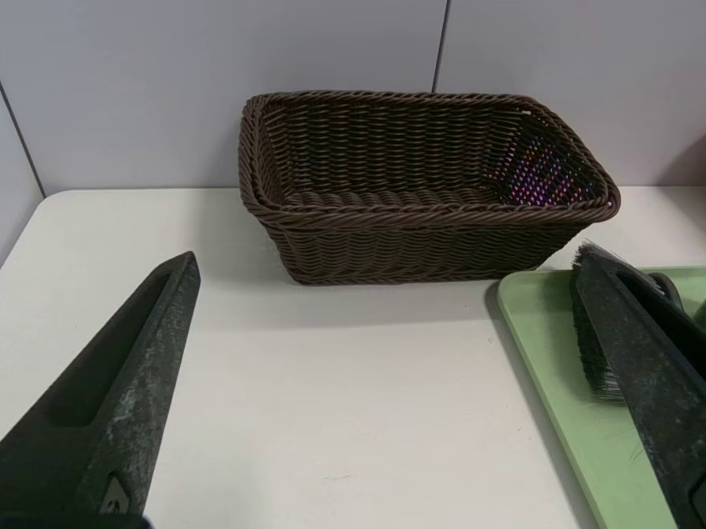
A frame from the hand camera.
Question: What is the distance between the camera and the dark brown basket? No need to be exact. Reply in plain English.
Answer: 55 centimetres from the camera.

Question: Please, the length of the dark brown basket? No need to be exact. Reply in plain English.
Answer: Probably 29 centimetres.

